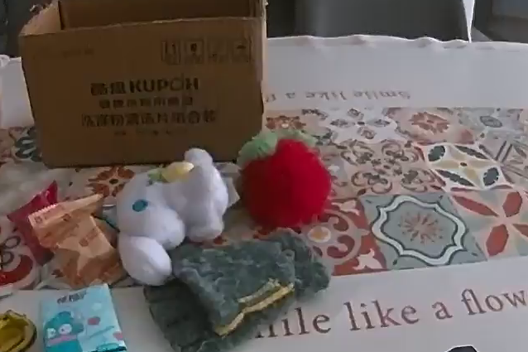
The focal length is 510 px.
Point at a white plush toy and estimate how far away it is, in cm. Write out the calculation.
Pixel: (166, 205)
Endpoints: (117, 247), (226, 186)
Size in pixels = sqrt((226 - 117)^2 + (247 - 186)^2) = 125 px
Actual size: about 9.3 cm
Distance from the camera = focal length * actual size / size in pixels = 510 * 9.3 / 125 = 37.9 cm
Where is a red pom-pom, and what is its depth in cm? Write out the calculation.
Pixel: (286, 186)
Endpoints: (249, 212), (322, 163)
Size in pixels = sqrt((322 - 249)^2 + (212 - 163)^2) = 88 px
Actual size: about 7.3 cm
Distance from the camera = focal length * actual size / size in pixels = 510 * 7.3 / 88 = 42.3 cm
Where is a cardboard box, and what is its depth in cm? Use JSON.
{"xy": [130, 74], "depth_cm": 45.6}
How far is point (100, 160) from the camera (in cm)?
51.5
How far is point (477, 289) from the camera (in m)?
0.360
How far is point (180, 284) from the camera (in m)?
0.358
